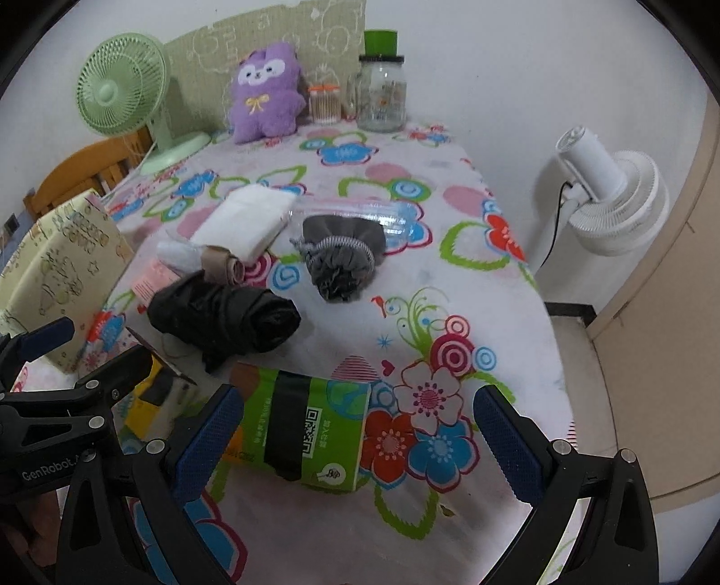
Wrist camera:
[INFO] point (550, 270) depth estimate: 32.3 inches
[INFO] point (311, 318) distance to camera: 7.2 inches
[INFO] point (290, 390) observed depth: 5.0 inches
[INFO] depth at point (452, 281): 7.8 inches
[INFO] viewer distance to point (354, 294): 7.6 inches
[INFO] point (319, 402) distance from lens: 4.9 inches
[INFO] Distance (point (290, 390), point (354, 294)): 3.5 inches
